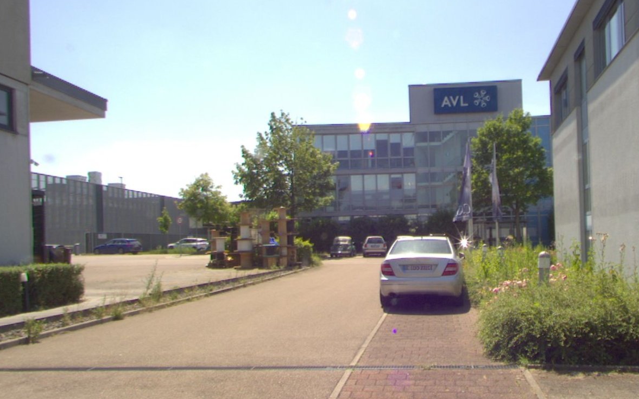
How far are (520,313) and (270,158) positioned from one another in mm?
33738

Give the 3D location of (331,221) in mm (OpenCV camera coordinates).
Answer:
(1110, 1817, 44412)

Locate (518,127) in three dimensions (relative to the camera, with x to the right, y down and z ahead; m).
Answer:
(14.93, -5.25, 38.96)

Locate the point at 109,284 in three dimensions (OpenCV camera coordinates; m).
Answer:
(-6.43, 2.58, 17.24)

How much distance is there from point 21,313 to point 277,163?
30.5 m

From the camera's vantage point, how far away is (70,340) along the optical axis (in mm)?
8550

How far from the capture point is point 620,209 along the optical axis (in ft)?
48.1

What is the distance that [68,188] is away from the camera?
70.0 m

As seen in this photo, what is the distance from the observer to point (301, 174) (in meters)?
40.0

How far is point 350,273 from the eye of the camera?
22463 millimetres

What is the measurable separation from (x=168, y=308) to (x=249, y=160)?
86.1ft

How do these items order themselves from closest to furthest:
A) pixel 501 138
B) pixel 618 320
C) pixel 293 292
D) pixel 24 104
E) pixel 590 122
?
pixel 618 320
pixel 24 104
pixel 293 292
pixel 590 122
pixel 501 138

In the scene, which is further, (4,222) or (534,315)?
(4,222)

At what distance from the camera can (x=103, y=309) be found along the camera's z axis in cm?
1072

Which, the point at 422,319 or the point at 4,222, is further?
the point at 4,222

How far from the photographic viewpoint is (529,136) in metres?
38.5

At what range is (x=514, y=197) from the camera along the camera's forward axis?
126 ft

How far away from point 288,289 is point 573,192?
12761 mm

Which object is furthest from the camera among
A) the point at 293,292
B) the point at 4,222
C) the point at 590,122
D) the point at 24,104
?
the point at 590,122

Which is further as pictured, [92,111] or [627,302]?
[92,111]

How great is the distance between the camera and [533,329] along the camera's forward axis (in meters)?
5.68

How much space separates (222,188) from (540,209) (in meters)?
28.4

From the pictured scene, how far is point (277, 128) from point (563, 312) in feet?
119
